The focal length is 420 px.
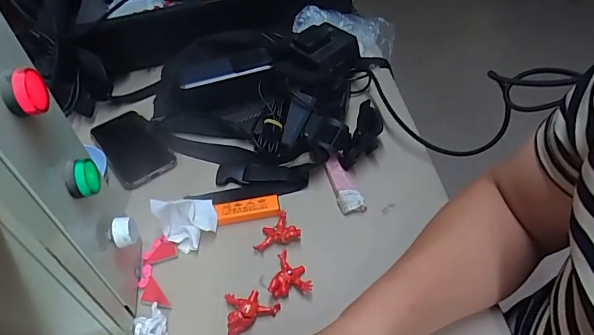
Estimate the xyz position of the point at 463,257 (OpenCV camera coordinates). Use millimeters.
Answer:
(128, 69, 326)

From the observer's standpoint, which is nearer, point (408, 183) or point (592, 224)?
point (592, 224)

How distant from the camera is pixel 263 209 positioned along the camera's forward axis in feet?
1.473

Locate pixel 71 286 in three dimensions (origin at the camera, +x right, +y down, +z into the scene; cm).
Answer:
(-16.0, 8.5, 30.1)

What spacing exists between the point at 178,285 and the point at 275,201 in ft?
0.421

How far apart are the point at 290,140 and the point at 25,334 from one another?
0.307 metres

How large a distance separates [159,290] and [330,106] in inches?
10.71

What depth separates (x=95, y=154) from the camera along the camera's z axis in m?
0.525

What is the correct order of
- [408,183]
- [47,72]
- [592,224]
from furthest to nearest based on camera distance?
[47,72], [408,183], [592,224]

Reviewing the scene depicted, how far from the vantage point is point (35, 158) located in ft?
0.888

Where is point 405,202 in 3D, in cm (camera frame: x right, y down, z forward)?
(11.5, 3.7, 45.1)

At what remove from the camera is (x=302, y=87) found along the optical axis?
1.769 feet

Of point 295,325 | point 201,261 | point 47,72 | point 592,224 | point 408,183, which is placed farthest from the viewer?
point 47,72

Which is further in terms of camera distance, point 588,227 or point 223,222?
point 223,222

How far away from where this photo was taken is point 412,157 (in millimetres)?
499

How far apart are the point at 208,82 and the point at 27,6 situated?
0.984 feet

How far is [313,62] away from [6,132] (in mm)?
389

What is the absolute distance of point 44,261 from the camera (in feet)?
0.904

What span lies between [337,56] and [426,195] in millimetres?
231

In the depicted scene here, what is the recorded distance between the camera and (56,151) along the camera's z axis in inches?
11.64

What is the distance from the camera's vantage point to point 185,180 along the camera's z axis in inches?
20.09

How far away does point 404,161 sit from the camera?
1.621 ft

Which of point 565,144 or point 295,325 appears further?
point 295,325
